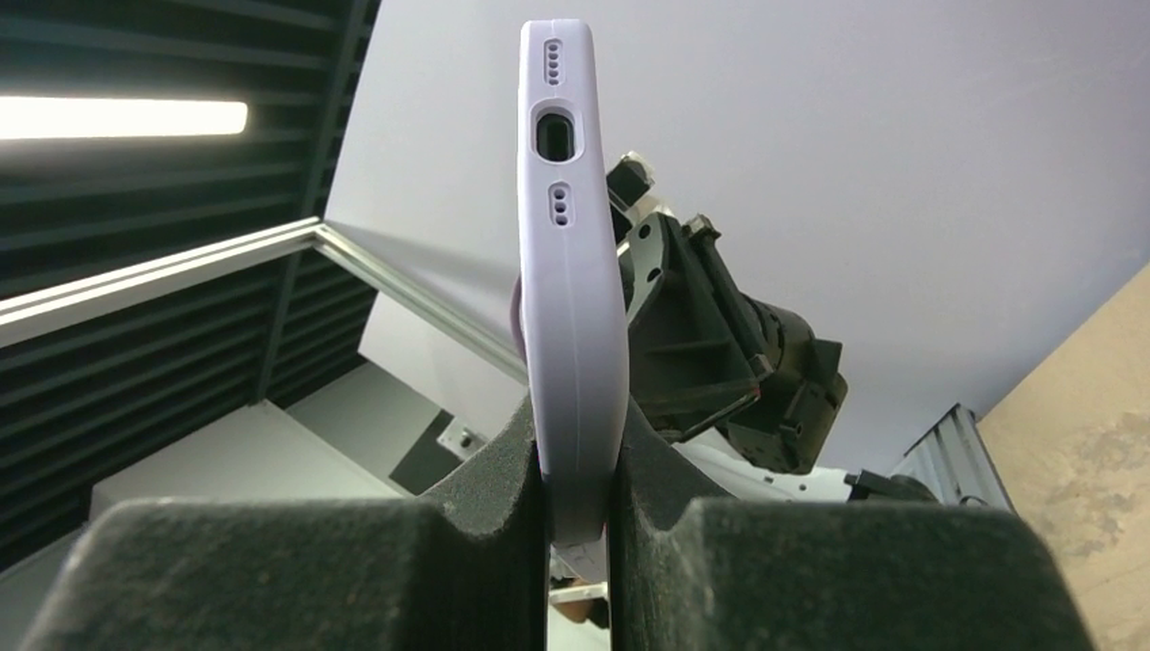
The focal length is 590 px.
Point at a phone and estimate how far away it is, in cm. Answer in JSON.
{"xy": [572, 315], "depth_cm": 8.5}
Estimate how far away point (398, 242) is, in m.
0.92
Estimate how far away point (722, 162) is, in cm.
70.4
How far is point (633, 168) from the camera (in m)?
0.33
